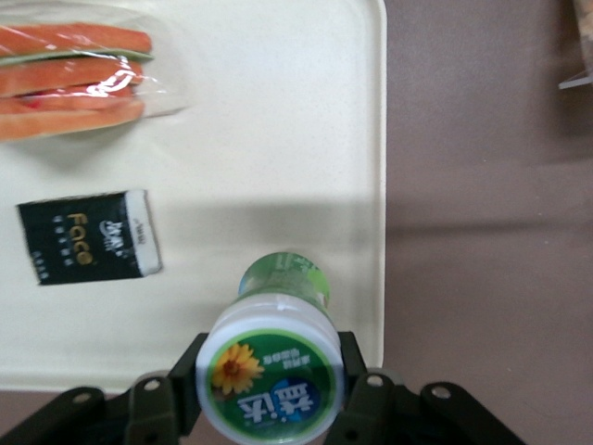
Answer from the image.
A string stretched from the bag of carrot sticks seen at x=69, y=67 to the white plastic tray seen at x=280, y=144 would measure 11.5 centimeters.
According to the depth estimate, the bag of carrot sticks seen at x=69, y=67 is 17.4 centimeters from the camera.
